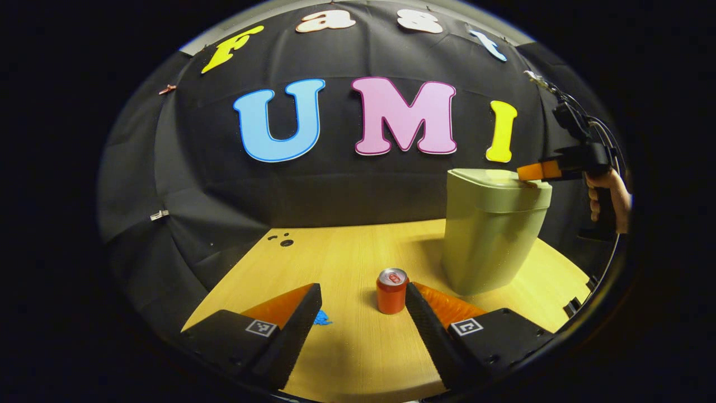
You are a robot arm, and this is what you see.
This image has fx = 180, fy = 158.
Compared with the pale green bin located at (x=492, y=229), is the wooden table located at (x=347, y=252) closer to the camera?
No

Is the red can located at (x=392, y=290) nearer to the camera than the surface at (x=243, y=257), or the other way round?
The red can located at (x=392, y=290)

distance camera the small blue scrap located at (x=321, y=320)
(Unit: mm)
Around 302 millimeters

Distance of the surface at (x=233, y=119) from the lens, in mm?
Around 465 millimeters

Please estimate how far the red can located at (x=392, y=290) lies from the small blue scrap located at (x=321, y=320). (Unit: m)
Around 0.175 meters

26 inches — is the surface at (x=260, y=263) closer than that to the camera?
Yes

